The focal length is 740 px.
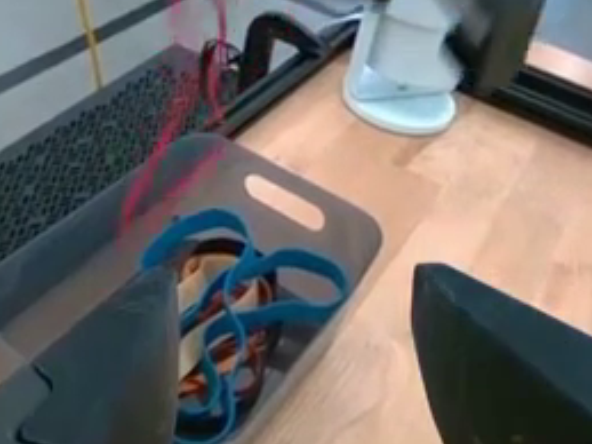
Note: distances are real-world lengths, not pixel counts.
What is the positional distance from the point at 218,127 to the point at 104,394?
52.3 centimetres

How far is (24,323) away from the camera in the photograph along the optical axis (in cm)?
41.3

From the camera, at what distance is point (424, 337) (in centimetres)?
10.4

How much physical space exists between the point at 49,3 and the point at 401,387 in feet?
7.574

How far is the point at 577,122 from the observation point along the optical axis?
2.273 feet

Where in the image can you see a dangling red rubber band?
[181, 120]

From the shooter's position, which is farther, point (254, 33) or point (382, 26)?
point (254, 33)

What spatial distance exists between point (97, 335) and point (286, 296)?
15.21 inches

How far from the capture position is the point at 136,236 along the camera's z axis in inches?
17.94

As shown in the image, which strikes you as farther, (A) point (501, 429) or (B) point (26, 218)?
(B) point (26, 218)

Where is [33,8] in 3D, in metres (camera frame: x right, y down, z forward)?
(-0.881, -0.715, 2.355)

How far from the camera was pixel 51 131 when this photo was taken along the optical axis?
0.978 metres

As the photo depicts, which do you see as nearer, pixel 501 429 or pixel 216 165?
pixel 501 429

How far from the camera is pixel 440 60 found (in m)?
0.618

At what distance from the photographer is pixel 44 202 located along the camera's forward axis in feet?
2.888

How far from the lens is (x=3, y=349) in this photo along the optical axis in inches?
12.50

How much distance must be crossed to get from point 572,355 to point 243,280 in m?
0.373

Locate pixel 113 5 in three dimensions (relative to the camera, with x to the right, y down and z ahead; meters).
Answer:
(-0.638, -0.752, 2.477)
